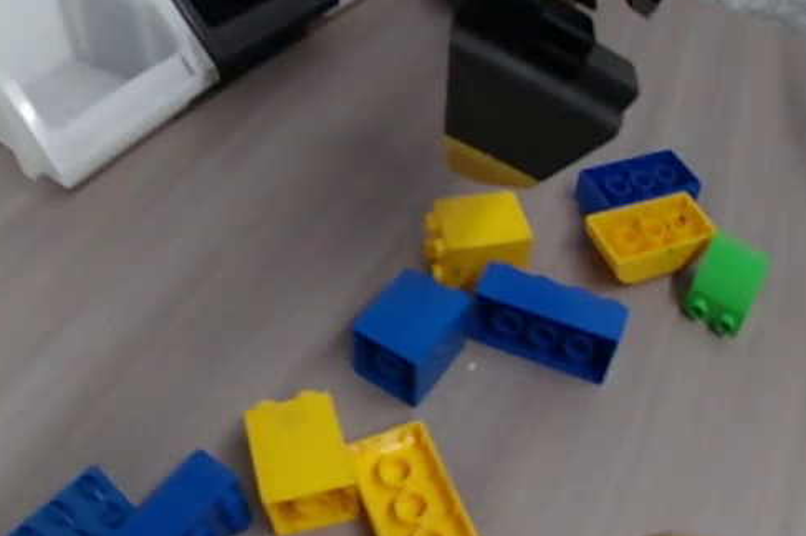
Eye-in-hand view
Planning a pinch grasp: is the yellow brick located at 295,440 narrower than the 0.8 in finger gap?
no
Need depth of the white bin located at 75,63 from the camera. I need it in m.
roughly 0.484 m
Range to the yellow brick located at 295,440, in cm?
roughly 23.4 cm
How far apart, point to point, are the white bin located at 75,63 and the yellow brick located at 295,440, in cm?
roughly 36.6 cm
